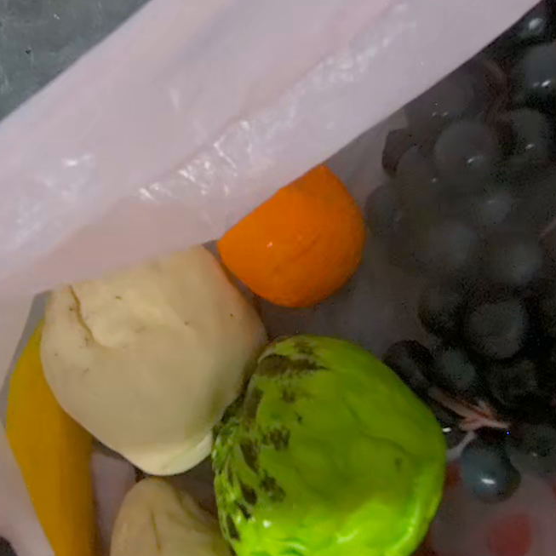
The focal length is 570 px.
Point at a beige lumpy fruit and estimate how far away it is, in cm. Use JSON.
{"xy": [151, 337], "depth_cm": 16.9}
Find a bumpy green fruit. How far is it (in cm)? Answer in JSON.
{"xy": [327, 450], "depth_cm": 14.7}
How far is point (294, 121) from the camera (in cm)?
11.7
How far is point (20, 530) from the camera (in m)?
0.16
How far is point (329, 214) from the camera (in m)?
0.19
